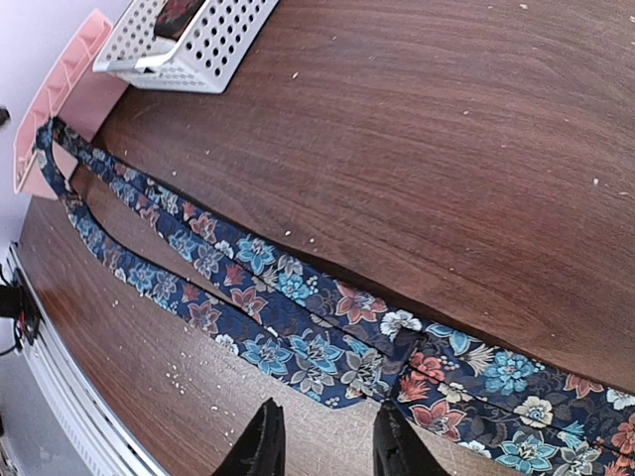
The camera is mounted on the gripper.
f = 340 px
The gripper must shift which way to line up with the white perforated basket at (x=199, y=63), left or right?
Left

How far away is the patterned fabric at (x=316, y=332) from the hand's fingertips? (Unit: centimetres)
13.2 centimeters

How far is it, along the gripper's heading, from the fingertips to the white perforated basket at (x=199, y=63)? (Unit: centimetres)
25.8 centimeters

